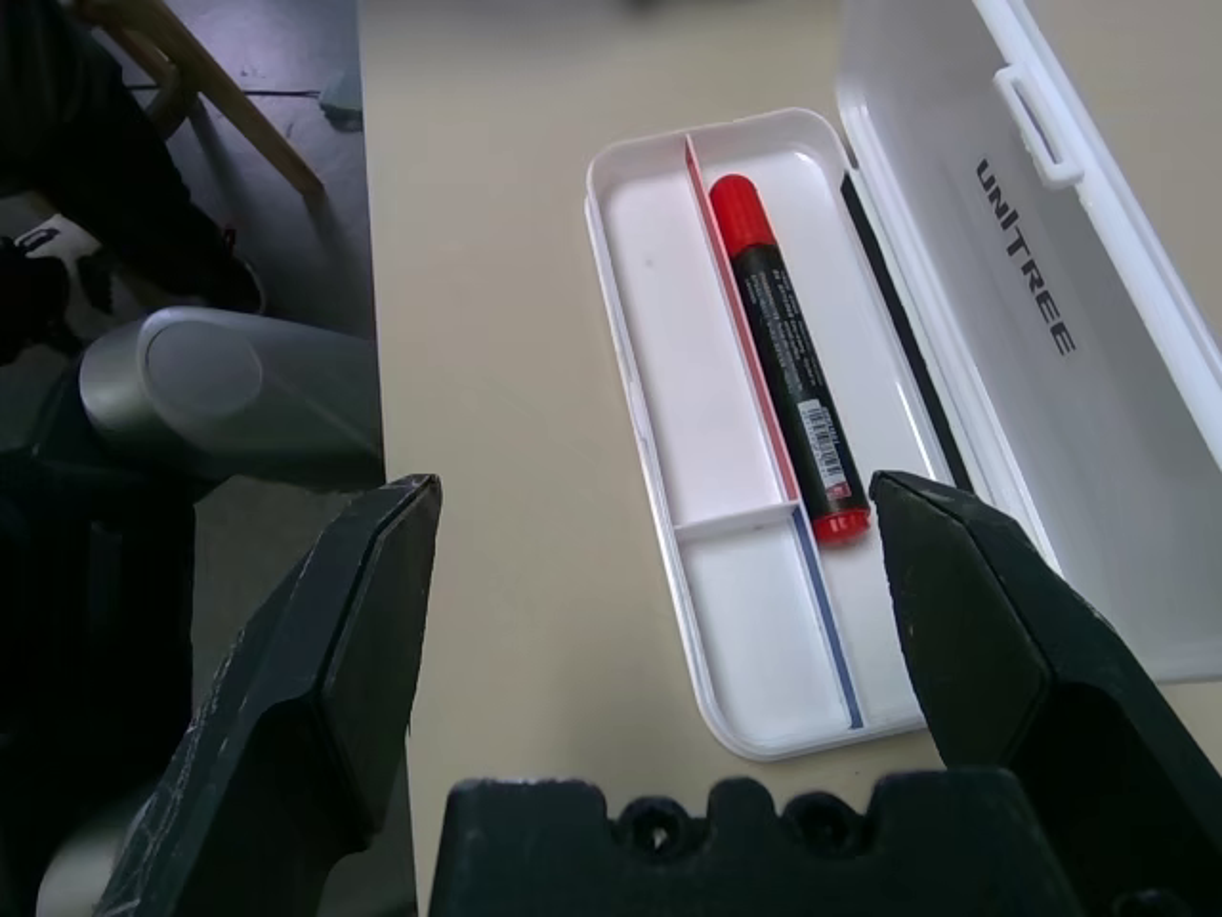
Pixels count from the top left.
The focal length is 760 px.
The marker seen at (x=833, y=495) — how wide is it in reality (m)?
~0.016 m
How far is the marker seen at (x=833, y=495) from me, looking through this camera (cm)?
~20.5 cm
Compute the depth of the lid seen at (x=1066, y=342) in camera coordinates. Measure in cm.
~16.3 cm
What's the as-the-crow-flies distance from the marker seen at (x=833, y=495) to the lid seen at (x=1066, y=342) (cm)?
~6.7 cm
